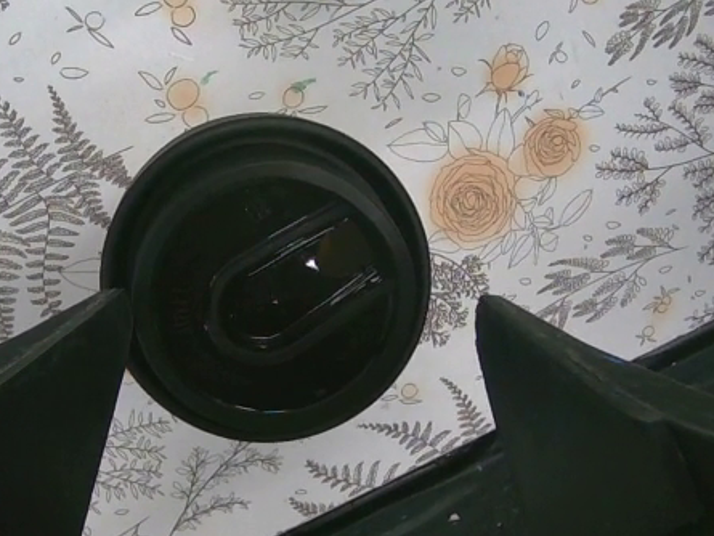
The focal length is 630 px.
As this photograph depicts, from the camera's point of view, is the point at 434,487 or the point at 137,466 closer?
the point at 137,466

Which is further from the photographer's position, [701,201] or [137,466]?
[701,201]

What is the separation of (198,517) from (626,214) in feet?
0.78

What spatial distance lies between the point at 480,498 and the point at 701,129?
0.659 ft

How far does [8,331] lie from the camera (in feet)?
0.80

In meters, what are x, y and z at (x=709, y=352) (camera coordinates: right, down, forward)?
(0.174, 0.041, 0.325)

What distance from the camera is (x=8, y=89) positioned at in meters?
0.22

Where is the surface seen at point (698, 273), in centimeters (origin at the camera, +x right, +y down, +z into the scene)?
(16.2, 0.2, 31.1)

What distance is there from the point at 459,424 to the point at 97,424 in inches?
8.12

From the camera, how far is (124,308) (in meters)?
0.14

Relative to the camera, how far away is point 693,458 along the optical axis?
7.0 cm

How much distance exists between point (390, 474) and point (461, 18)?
204mm

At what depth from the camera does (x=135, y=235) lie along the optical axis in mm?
149

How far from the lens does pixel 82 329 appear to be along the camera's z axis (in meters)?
0.12

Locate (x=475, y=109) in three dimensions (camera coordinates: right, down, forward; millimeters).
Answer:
(49, -66, 264)

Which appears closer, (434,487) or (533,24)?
(533,24)

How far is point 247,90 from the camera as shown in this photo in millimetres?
241

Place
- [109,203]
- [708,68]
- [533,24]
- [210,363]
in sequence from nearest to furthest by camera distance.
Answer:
1. [210,363]
2. [109,203]
3. [533,24]
4. [708,68]

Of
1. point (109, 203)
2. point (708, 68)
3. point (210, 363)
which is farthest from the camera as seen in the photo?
point (708, 68)

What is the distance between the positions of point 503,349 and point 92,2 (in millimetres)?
192

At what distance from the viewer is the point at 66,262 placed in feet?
0.79

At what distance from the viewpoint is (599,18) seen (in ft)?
0.88

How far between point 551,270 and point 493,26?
0.361 ft
